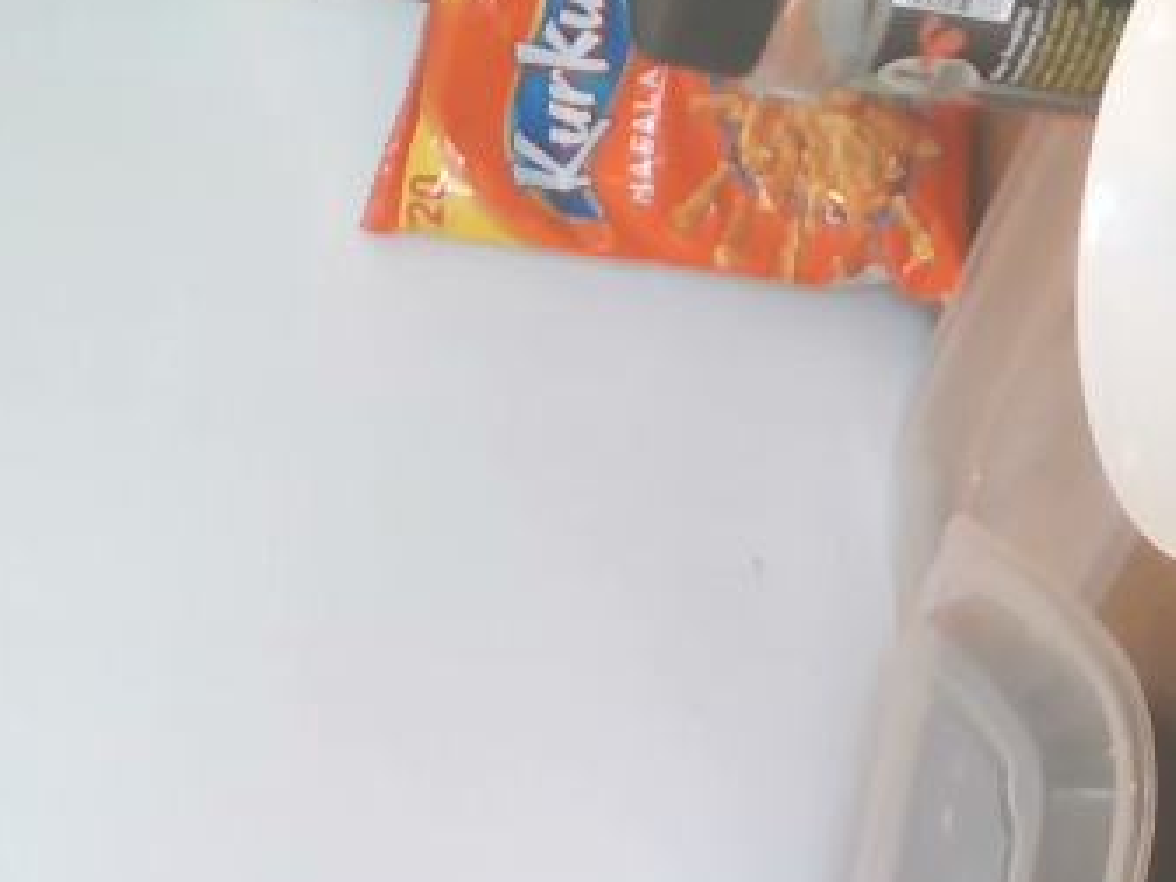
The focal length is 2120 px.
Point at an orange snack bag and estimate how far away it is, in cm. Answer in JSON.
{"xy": [544, 134], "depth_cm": 71.6}
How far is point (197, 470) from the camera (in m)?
0.671
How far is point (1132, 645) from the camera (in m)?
0.573
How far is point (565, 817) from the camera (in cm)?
66.8
